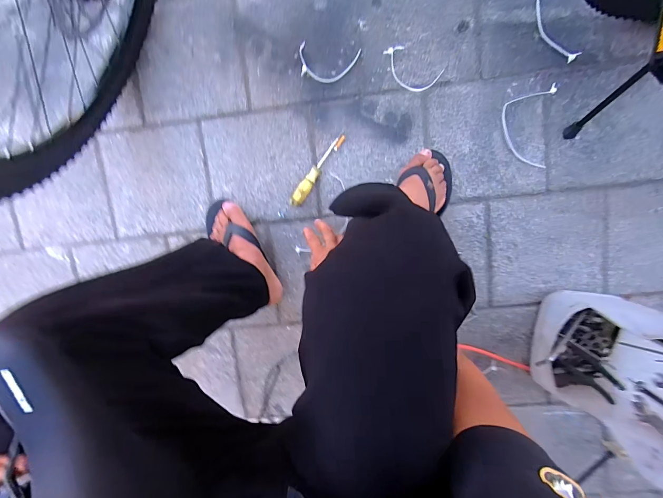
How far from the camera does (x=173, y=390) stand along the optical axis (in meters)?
0.438

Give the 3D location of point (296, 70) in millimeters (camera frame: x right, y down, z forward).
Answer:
(-75, -386, 691)

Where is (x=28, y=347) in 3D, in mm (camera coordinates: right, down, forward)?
(-270, 88, 284)

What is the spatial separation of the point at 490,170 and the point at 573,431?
655 millimetres

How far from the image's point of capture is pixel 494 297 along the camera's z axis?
2.413 feet

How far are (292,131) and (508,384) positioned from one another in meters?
0.784

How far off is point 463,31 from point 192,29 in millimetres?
574

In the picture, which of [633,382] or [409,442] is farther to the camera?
[633,382]

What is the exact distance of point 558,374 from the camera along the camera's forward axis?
0.703m

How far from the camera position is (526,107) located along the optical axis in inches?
26.10

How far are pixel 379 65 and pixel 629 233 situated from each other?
63.9cm

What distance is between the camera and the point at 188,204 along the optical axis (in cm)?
75.9

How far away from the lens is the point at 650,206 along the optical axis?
2.186ft

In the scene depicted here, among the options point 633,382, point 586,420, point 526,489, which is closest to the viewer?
point 526,489

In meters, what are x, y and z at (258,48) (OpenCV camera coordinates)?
(-0.157, -0.432, 0.688)

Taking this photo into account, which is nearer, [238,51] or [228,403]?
[238,51]

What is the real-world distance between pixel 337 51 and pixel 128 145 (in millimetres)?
520

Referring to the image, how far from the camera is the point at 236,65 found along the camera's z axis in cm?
69.9

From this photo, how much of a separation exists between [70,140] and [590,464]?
132.8 centimetres

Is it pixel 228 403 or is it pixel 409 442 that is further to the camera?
pixel 228 403

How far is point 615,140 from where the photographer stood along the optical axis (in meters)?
0.654

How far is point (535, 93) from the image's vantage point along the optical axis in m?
0.658

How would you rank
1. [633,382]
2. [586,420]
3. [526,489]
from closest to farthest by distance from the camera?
[526,489], [633,382], [586,420]
